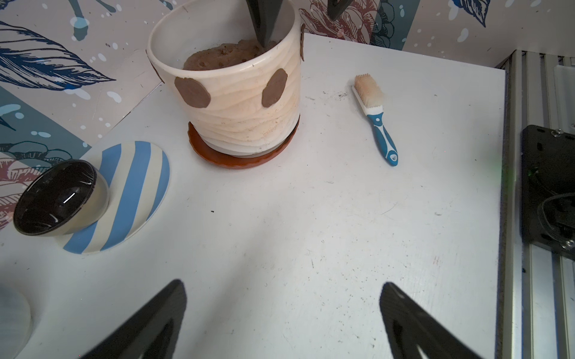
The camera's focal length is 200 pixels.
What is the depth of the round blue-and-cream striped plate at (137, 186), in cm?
33.7
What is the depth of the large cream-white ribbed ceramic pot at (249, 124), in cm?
23.6
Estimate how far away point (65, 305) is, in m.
0.280
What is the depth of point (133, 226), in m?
0.321
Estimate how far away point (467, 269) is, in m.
0.255
